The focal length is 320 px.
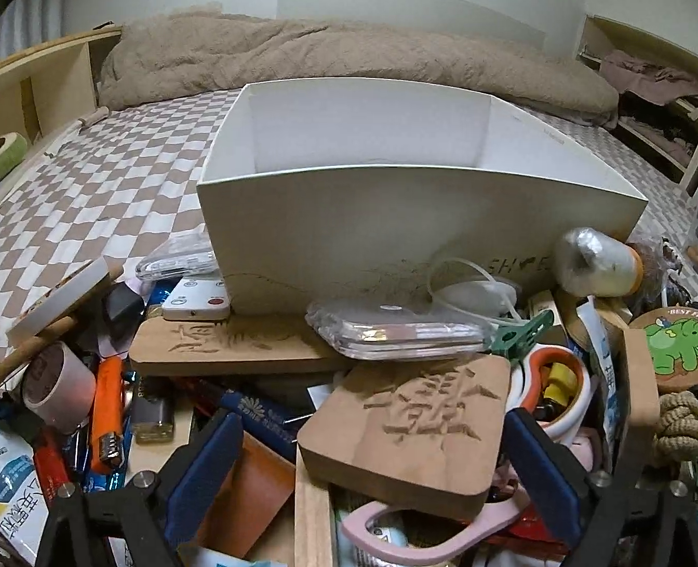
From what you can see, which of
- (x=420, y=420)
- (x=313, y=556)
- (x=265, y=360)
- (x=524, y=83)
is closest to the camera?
(x=313, y=556)

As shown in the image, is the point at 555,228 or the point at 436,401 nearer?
the point at 436,401

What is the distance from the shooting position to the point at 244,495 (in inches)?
3.76

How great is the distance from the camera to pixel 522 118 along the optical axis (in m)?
0.295

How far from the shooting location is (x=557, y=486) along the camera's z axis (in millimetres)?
55

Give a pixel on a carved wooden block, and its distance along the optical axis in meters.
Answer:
(409,432), 0.091 meters

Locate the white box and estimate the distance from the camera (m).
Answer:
(413, 225), 0.144 m

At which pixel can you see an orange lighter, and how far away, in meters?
(107,412), 0.115 meters

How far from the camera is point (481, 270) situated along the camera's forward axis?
0.159 metres

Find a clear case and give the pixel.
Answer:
[399,328]

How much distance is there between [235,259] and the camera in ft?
0.455

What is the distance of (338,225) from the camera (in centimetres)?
13.7

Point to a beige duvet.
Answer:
[320,53]

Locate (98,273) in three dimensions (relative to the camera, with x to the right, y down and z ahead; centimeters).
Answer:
(-14.6, -1.1, 14.4)

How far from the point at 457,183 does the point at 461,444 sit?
4.21 inches

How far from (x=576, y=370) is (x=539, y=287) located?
10.4 cm

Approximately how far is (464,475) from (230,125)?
0.755 feet

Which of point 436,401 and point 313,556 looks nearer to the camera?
point 313,556

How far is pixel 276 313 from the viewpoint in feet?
0.537

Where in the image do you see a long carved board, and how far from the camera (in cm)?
(232, 344), 13.7 cm

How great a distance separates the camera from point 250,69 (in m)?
0.720

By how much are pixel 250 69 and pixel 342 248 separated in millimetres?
869

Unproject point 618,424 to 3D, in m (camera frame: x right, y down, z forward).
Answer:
(0.119, 0.058, 0.092)
